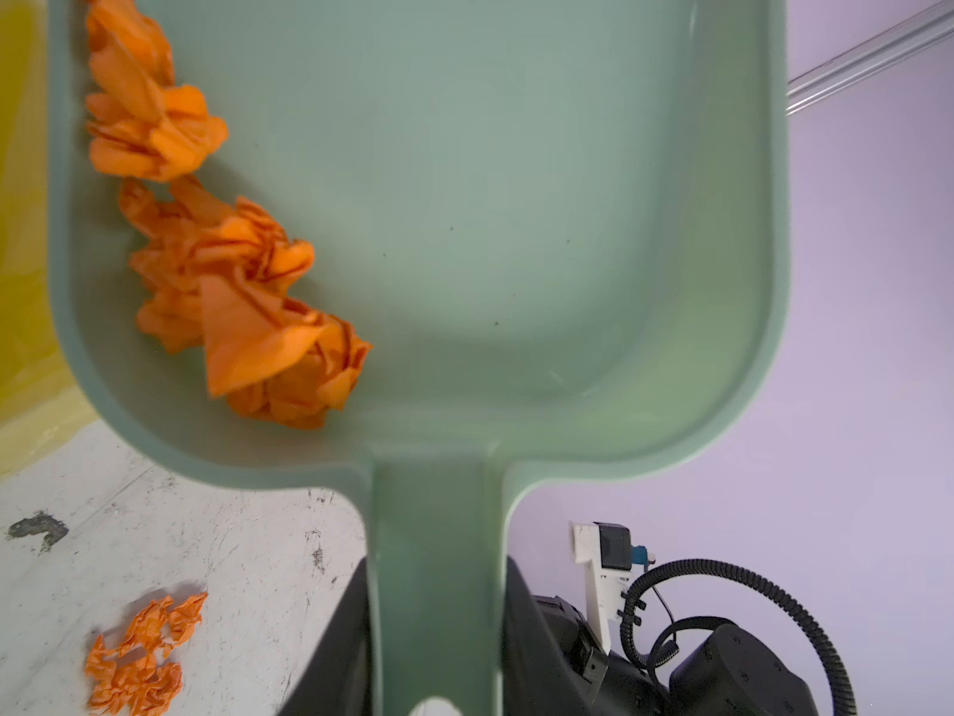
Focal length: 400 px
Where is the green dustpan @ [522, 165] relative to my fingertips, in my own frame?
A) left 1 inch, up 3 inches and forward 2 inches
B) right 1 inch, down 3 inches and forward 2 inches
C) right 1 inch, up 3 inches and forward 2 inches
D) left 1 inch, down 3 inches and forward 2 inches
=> C) right 1 inch, up 3 inches and forward 2 inches
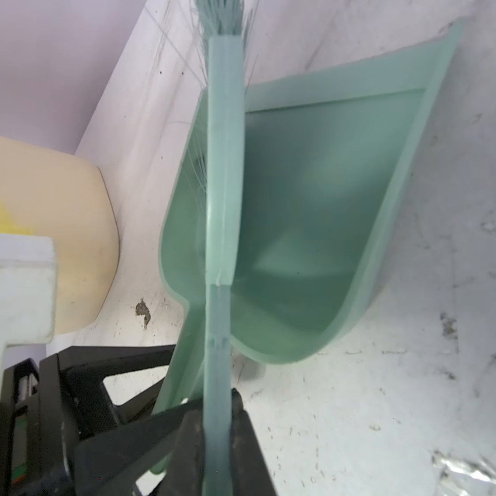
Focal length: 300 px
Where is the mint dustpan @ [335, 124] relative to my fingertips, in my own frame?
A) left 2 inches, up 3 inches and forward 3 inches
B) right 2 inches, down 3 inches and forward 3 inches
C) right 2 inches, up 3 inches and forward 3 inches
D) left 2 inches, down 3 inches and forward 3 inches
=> C) right 2 inches, up 3 inches and forward 3 inches
